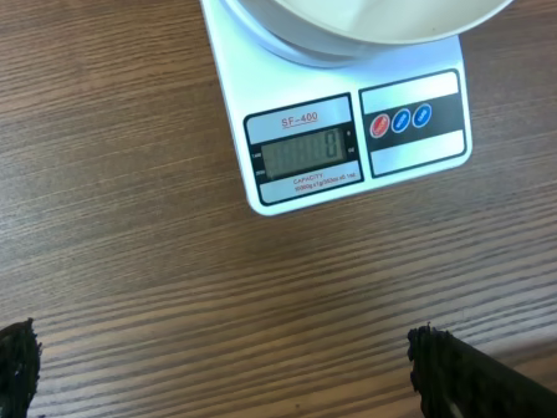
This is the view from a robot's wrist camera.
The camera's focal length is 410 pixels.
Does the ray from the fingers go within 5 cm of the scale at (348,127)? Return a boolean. False
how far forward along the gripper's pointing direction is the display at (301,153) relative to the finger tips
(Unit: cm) Around 16 cm
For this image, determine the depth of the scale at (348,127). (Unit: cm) Around 25 cm
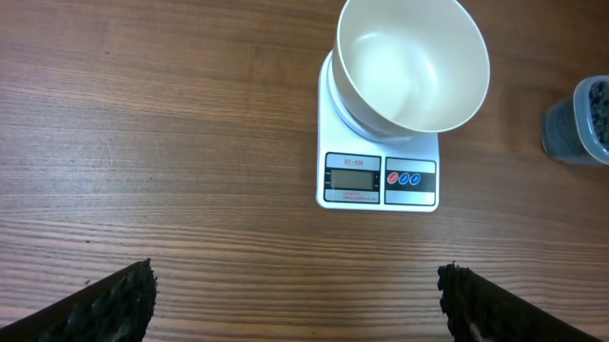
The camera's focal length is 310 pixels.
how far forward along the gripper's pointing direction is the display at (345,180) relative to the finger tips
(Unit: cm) Around 24 cm
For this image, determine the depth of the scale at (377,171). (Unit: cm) Around 36 cm
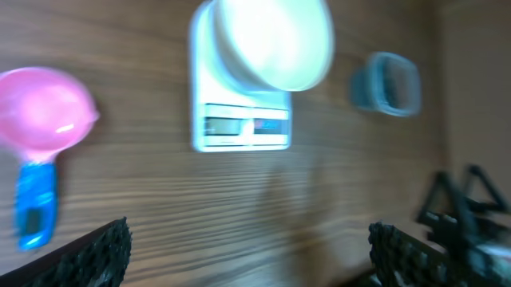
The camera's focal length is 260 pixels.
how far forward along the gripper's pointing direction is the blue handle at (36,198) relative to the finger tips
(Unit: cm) Around 11 cm
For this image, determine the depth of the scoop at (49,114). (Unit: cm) Around 24 cm
